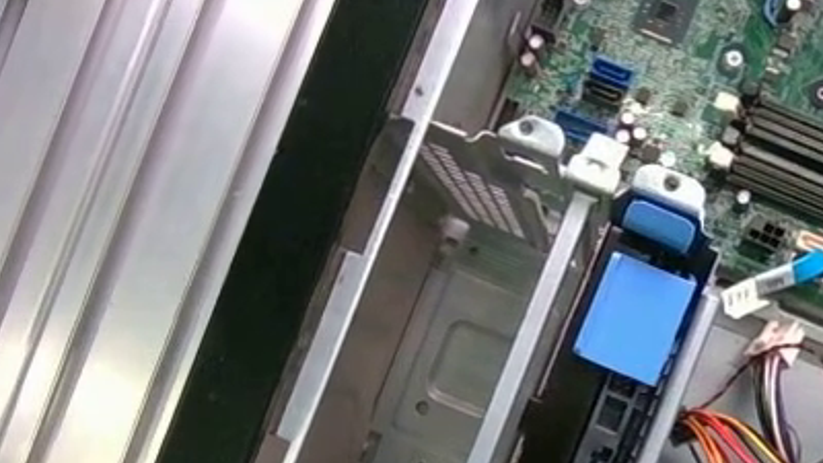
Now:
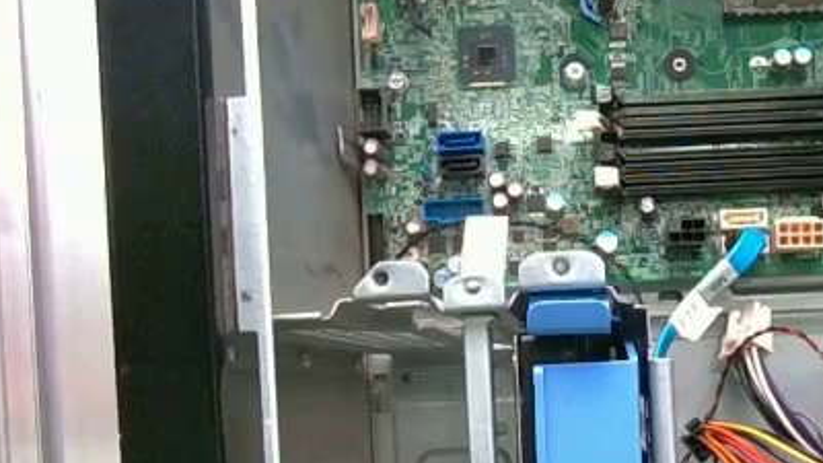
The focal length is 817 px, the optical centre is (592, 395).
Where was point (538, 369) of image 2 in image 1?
[616, 255]
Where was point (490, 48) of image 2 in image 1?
[672, 7]
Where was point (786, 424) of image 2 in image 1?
[775, 430]
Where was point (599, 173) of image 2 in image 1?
[716, 152]
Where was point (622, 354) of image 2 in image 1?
[685, 277]
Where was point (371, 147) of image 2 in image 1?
[535, 42]
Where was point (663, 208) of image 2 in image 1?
[755, 207]
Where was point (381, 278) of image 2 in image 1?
[526, 129]
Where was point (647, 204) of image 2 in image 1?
[743, 197]
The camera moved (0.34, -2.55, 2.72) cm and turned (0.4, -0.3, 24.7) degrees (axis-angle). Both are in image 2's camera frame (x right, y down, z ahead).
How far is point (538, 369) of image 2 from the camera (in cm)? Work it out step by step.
Match in image 1: (616, 255)
Lens distortion: small
Without the rotation = (616, 255) rotated by (-0.4, 0.3, -24.7) degrees = (561, 263)
Disparity in y = 263 − 369 = -106 px
Pixels from centre = 263 − 395 = -132 px
Depth = (focal length × move down − pixels from centre × move ahead) / disparity = (817 × (-2.55) − (-132) × 2.72) / (-106) = (-2083.35 − (-359.04)) / (-106) = -1724.31 / (-106) = 16.3 cm
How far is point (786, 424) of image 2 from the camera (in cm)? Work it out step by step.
Match in image 1: (775, 430)
Lens distortion: small
Without the rotation = (775, 430) rotated by (-0.4, 0.3, -24.7) degrees = (778, 355)
Disparity in y = 355 − 424 = -69 px
Pixels from centre = 355 − 395 = -40 px
Depth = (focal length × move down − pixels from centre × move ahead) / disparity = (817 × (-2.55) − (-40) × 2.72) / (-69) = (-2083.35 − (-108.8)) / (-69) = -1974.55 / (-69) = 28.6 cm
